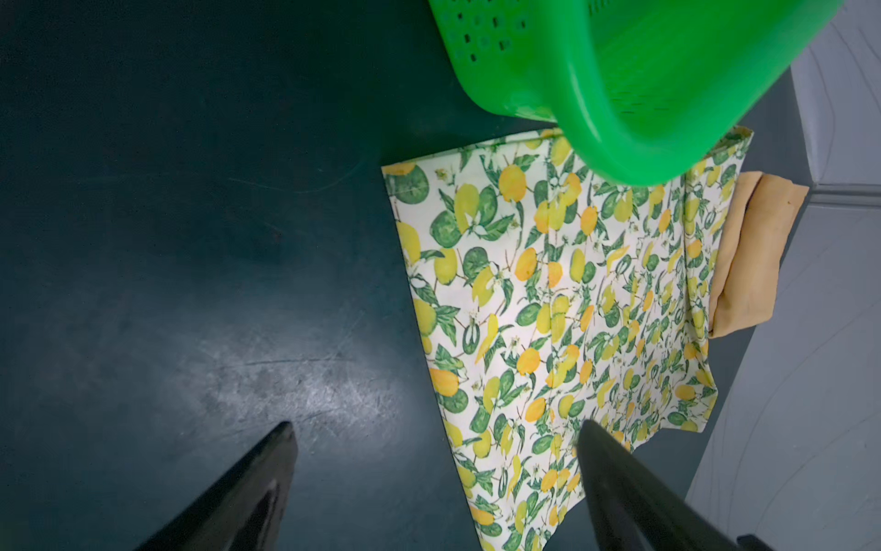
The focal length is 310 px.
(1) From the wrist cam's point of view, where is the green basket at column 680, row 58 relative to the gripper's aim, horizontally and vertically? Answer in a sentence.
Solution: To face the green basket head-on, the hand should translate 12.1 centimeters right and 10.5 centimeters up.
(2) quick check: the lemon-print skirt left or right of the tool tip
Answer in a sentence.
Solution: Relative to the end effector, the lemon-print skirt falls on the right.
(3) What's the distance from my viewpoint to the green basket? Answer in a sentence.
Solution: From the lens, the green basket is about 14.9 centimeters away.
